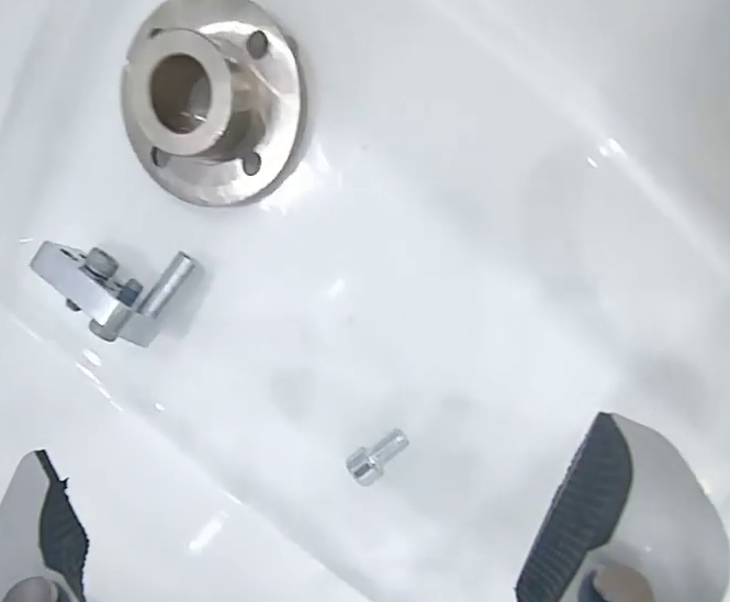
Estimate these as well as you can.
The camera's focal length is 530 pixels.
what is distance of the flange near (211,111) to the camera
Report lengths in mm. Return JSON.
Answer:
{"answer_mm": 154}
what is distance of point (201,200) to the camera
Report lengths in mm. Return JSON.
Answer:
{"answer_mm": 177}
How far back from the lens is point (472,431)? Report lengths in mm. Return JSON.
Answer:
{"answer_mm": 181}
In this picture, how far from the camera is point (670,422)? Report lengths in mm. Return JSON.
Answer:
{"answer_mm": 168}
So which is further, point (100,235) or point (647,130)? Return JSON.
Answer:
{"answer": "point (100,235)"}
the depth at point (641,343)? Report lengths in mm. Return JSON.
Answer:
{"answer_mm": 165}
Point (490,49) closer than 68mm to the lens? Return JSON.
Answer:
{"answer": false}
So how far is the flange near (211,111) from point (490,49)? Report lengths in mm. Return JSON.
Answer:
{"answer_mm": 79}
